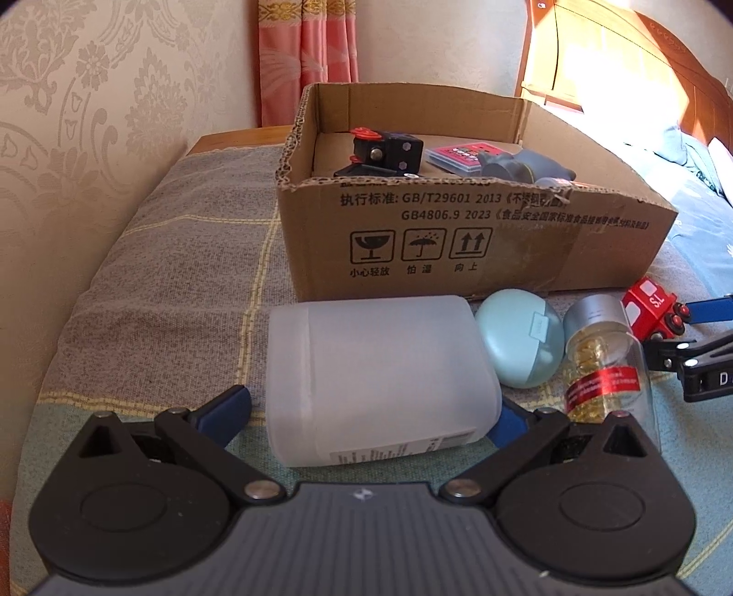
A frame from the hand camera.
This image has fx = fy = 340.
Guess how far the spot at pixel <586, 448> is from the lens.
2.6 inches
Of the two, the spot at pixel <396, 405> and the spot at pixel <324, 211>, which is closest to the camera?
the spot at pixel <396, 405>
Taking depth into account, what's the distance between the spot at pixel <396, 405> and the spot at pixel <324, 211>?
3.2 inches
Compute the depth of the spot at pixel <513, 339> in camera coordinates.
5.9 inches
